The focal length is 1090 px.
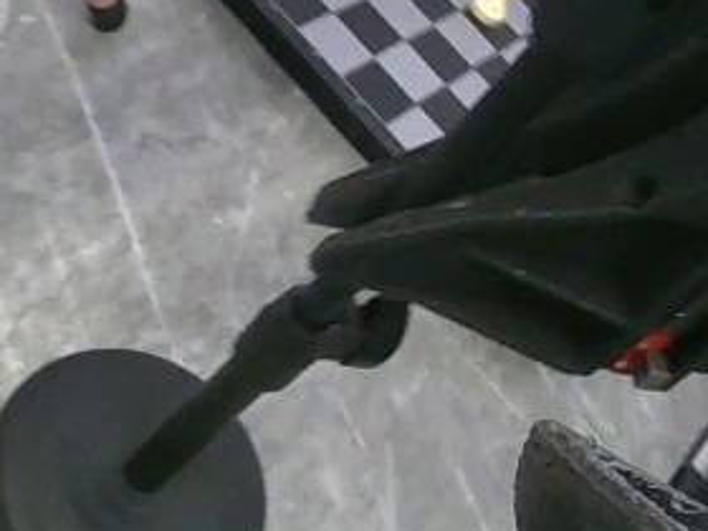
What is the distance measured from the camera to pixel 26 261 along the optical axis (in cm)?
45.0

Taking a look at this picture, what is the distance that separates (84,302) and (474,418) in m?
0.21

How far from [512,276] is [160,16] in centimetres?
36.3

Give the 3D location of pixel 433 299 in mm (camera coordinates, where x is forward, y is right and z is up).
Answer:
(288, 20, -9)

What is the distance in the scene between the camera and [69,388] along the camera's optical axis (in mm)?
416

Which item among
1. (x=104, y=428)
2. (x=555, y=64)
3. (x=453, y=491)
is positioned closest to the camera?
(x=555, y=64)

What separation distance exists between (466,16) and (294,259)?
9.92 inches

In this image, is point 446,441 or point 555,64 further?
point 446,441

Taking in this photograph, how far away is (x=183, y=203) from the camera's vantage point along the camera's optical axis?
518 millimetres

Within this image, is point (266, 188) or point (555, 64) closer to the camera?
point (555, 64)

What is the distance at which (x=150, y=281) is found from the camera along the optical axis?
482 millimetres

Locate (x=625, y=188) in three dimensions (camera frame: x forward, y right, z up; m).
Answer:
(0.253, 0.060, 0.017)

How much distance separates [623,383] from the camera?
631mm

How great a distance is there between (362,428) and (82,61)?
0.23 m

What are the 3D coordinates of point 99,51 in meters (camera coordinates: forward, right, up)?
(0.542, -0.128, 0.107)

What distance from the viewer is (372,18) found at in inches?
25.66

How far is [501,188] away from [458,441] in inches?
11.36

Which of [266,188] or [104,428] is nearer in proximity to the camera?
[104,428]

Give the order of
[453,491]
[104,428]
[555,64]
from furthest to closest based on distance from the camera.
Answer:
1. [453,491]
2. [104,428]
3. [555,64]

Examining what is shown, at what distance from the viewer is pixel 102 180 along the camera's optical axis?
497 mm

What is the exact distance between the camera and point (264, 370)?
0.33 metres

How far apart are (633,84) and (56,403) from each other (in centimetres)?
25.4

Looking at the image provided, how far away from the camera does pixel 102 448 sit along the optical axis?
0.41 metres
